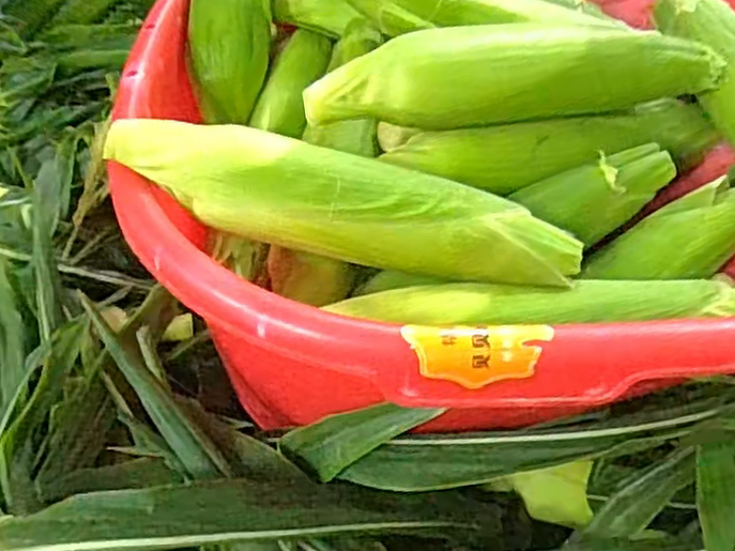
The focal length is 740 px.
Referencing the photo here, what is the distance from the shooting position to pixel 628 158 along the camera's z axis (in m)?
0.420

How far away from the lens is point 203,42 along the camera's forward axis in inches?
19.67

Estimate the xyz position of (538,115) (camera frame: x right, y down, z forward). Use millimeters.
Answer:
(98, -91, 422)

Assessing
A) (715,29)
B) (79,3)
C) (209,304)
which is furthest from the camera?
(79,3)

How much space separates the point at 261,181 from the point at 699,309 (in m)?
0.225

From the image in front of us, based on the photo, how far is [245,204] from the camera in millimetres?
371

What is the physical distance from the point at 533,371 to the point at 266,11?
34.1 cm

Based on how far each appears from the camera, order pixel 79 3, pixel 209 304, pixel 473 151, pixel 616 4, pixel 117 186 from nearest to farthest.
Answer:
pixel 209 304
pixel 117 186
pixel 473 151
pixel 616 4
pixel 79 3

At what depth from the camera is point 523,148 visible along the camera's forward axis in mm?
432

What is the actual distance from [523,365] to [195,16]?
34.4cm

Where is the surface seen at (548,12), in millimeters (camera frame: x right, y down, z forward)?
(120, -174, 490)

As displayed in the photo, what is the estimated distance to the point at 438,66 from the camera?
0.392m

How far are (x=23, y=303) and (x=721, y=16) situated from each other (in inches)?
19.90

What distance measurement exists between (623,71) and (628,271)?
0.373 ft

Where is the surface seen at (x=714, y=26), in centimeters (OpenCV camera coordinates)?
(22.0, -15.8, 47.0)

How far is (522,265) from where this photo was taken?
0.368 meters

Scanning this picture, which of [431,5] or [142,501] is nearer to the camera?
[142,501]

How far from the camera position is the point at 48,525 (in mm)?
348

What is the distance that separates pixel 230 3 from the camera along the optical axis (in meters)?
0.503

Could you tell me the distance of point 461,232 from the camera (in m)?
0.365

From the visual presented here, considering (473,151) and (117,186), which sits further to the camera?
(473,151)

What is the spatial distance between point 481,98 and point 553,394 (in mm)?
170

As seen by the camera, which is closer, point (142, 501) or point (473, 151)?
point (142, 501)
